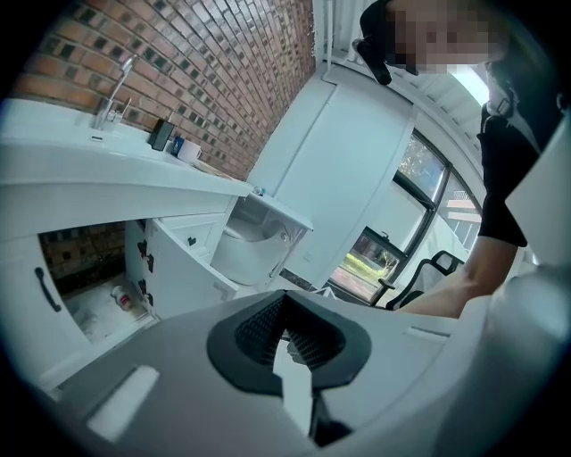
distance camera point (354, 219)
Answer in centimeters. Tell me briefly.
The depth of point (354, 219) is 133.6 cm.
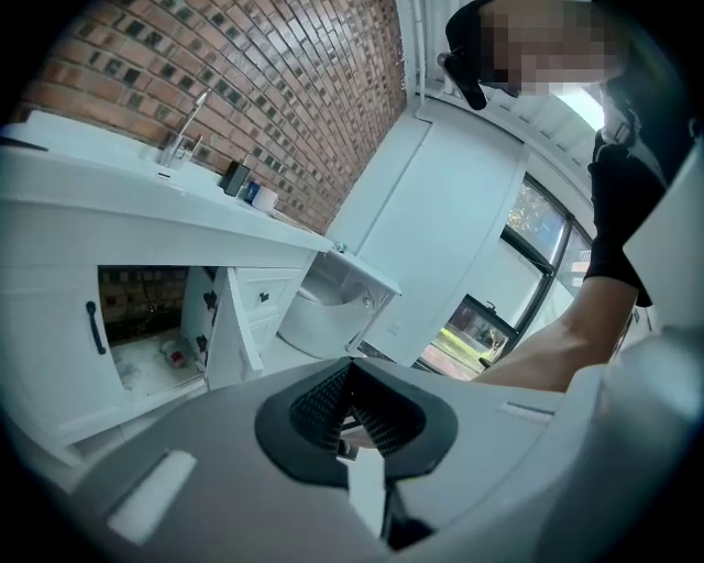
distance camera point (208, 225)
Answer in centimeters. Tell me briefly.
The depth of point (208, 225) is 21.2 cm.
